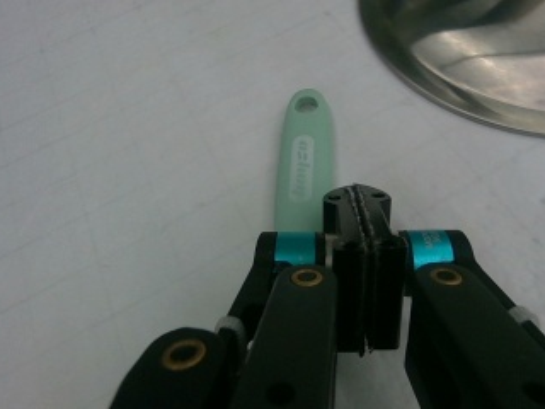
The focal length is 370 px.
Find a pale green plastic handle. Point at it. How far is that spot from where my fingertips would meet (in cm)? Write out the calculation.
Where the fingertips would meet: pixel (343, 225), depth: about 11.2 cm
Pale green plastic handle: pixel (304, 161), depth: about 12.3 cm
Ahead = object depth - fingertip depth = 12.3 - 11.2 = 1.1 cm
Right of the fingertips: about -1.2 cm
Down from the fingertips: about -2.1 cm
Straight-line distance = sqrt(ahead^2 + right^2 + down^2) = sqrt(1.1^2 + (-1.2)^2 + (-2.1)^2) = 2.7 cm
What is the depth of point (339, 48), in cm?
14.7
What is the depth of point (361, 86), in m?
0.137
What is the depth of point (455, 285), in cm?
6.3
